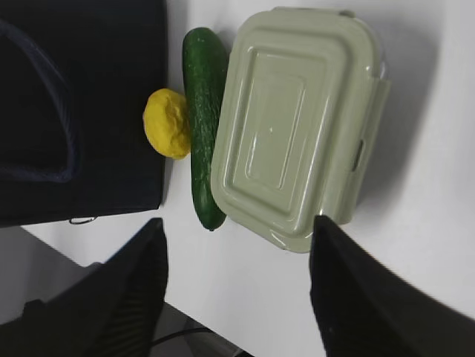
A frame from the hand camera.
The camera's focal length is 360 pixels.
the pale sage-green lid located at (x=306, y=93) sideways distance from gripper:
Right by 0.042 meters
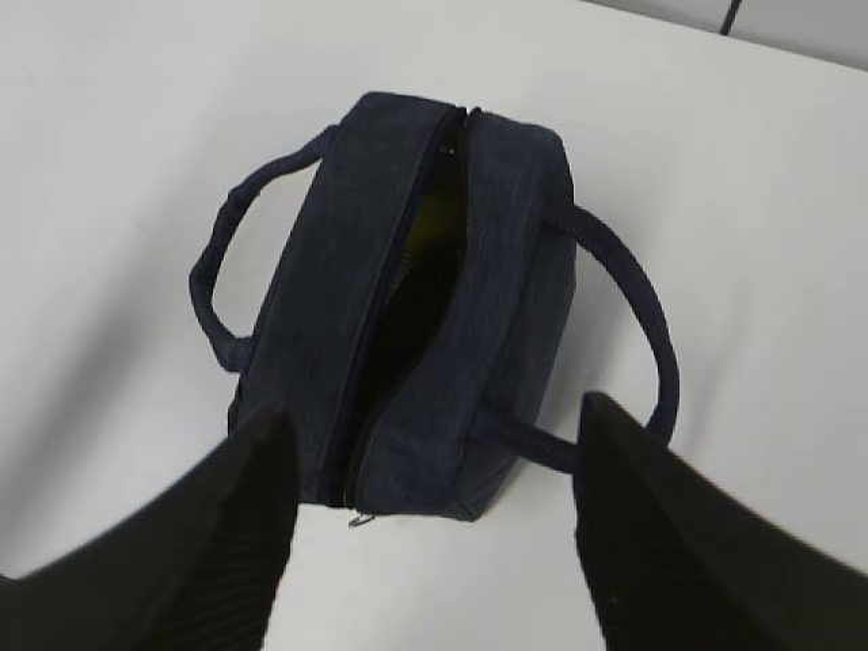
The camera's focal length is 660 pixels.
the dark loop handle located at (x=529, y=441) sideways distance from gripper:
Right by 0.048 meters
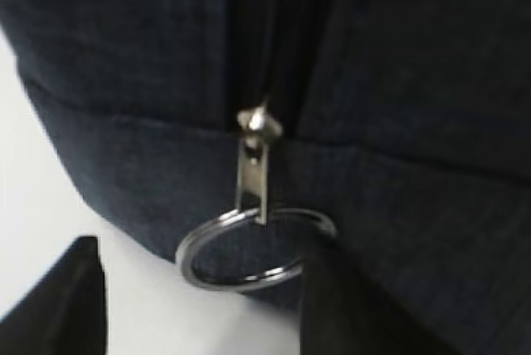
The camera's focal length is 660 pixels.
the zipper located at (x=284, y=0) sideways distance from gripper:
Right by 0.011 meters
